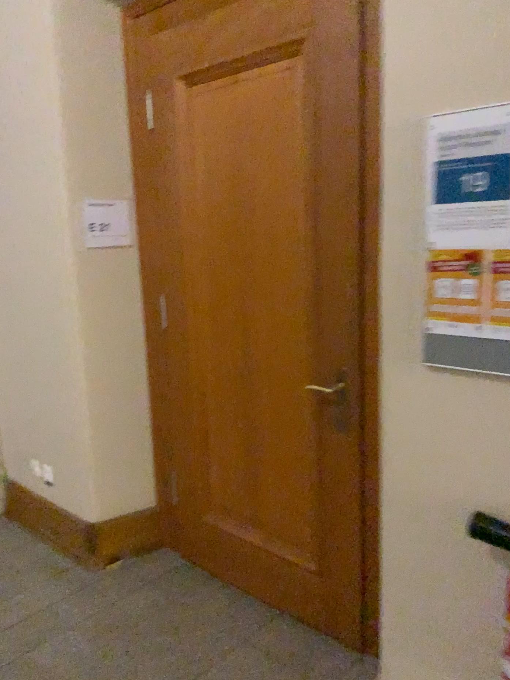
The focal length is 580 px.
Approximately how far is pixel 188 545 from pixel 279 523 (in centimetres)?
66

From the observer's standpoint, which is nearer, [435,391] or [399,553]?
[435,391]

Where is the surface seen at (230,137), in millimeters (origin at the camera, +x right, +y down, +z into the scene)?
(-97, -790, 2255)

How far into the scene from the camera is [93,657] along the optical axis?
218cm

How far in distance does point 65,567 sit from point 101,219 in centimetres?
166

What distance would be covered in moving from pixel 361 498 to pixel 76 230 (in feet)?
5.40

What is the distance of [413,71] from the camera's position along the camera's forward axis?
1382mm

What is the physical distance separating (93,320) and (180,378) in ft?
1.57

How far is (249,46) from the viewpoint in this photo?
2.11 meters

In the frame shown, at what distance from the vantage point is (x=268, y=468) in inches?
94.5

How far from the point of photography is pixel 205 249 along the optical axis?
8.01 feet

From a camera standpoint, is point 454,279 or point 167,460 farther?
point 167,460

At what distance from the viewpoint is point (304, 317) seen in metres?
2.14

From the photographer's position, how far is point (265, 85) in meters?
2.10

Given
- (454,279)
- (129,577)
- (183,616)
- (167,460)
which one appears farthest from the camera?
(167,460)

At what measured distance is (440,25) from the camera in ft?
4.33

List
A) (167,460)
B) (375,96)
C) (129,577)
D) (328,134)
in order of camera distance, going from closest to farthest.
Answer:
(375,96) → (328,134) → (129,577) → (167,460)

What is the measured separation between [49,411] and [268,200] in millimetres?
1702

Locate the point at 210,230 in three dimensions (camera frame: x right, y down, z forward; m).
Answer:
(-0.18, -0.46, 2.41)

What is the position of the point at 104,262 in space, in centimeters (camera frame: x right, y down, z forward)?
(-69, -35, 264)

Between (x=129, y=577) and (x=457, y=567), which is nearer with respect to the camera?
(x=457, y=567)

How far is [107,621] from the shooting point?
2.38 metres

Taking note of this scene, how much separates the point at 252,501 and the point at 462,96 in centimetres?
179
